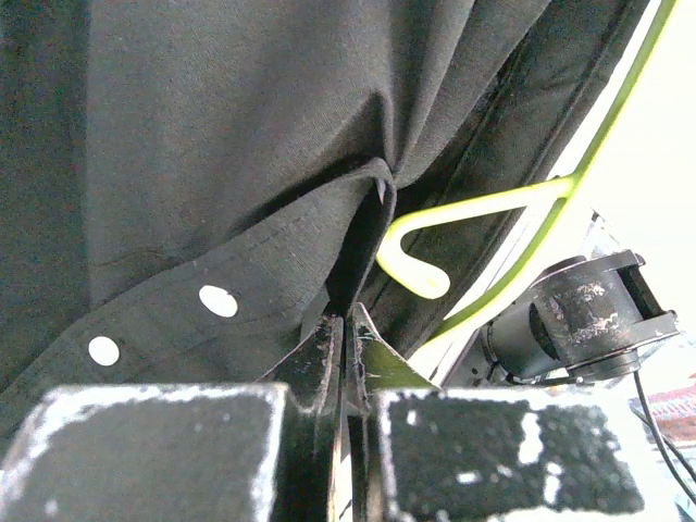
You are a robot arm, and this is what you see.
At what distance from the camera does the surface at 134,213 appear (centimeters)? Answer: About 15.8 centimeters.
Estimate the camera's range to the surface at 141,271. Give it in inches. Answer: About 6.6 inches.
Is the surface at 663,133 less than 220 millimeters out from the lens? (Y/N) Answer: N.
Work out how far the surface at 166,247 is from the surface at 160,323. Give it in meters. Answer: About 0.030 meters.
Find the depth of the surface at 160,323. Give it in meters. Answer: About 0.166 meters.
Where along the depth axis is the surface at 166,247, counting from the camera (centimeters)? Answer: About 16.2 centimeters.
